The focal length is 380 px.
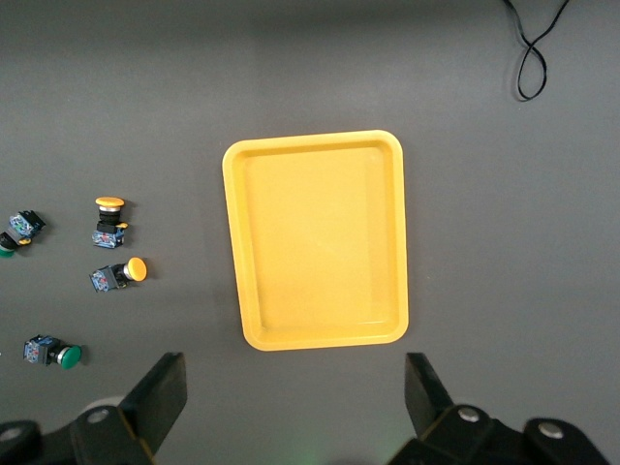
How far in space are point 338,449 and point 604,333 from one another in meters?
0.50

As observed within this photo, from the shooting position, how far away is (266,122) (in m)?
0.57

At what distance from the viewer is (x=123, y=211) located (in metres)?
0.60

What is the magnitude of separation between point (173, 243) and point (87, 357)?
10.50 inches

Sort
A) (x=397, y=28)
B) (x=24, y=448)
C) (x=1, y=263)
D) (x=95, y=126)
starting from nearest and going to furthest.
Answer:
(x=24, y=448) → (x=397, y=28) → (x=95, y=126) → (x=1, y=263)

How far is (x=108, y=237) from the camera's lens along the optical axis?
1.931ft

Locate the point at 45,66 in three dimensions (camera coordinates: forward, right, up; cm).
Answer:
(56.3, -40.6, 25.4)

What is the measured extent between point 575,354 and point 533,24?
0.53 meters

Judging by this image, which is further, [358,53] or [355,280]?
[355,280]

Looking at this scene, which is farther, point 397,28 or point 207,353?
point 207,353

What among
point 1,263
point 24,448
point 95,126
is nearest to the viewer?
point 24,448

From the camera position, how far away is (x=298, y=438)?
671mm

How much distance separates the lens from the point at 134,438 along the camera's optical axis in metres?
0.09

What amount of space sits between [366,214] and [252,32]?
0.32 metres

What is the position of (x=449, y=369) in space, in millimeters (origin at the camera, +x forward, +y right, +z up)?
(639, 235, -232)

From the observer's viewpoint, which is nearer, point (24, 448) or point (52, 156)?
point (24, 448)

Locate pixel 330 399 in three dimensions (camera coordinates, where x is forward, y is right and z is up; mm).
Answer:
(655, 32, -290)

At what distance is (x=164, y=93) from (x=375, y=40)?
326 millimetres

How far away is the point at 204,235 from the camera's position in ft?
1.99

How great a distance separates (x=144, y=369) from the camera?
25.72 inches

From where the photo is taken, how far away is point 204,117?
0.57m

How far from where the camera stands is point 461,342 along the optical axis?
2.064 ft

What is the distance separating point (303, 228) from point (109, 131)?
0.34m
